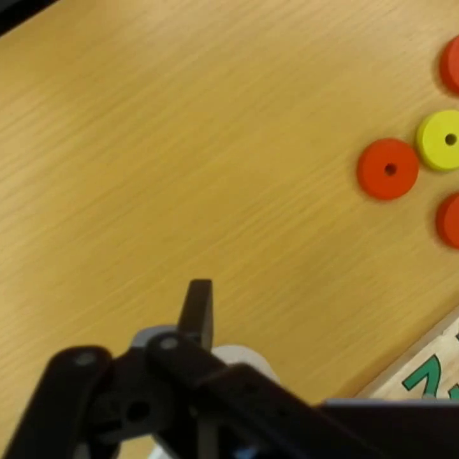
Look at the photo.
The red disc at 389,163: how wide? Roughly is fine. Write numbers in words.
Answer:
four centimetres
Depth estimate for the yellow disc at 445,132, please. Roughly is fine. Write numbers in words.
Answer:
twenty-eight centimetres
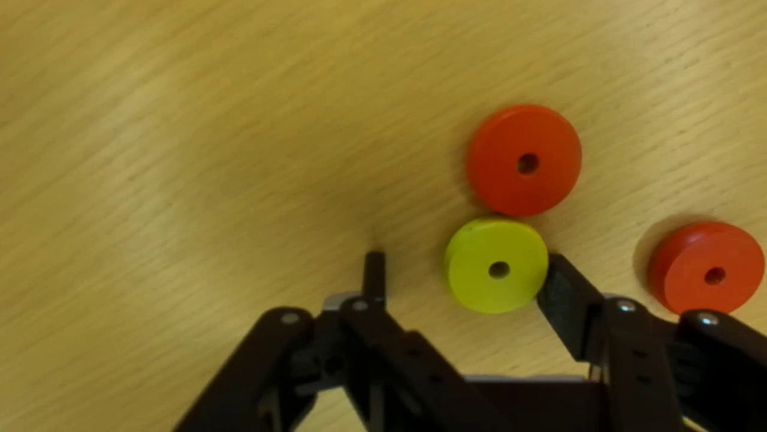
The yellow disc at 496,255: how wide? Roughly is fine. Write numbers in words.
Answer:
four centimetres
Depth estimate for the red disc at 523,164, please. Roughly is fine. Write numbers in words.
Answer:
fifteen centimetres
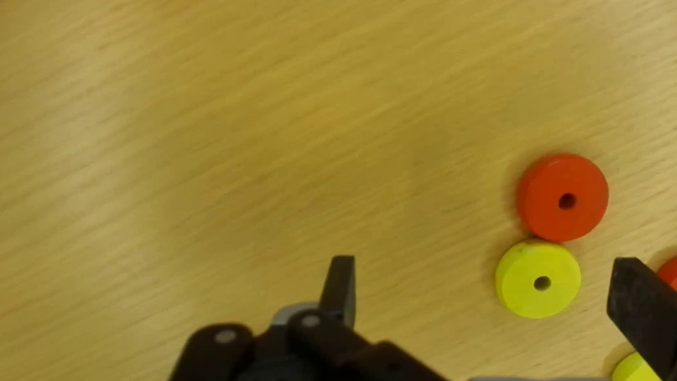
The red-orange disc at 564,187: how wide? Roughly is fine. Write numbers in words.
Answer:
four centimetres
Depth estimate for the yellow disc at 538,268, please. Roughly is fine. Write numbers in words.
Answer:
twenty centimetres
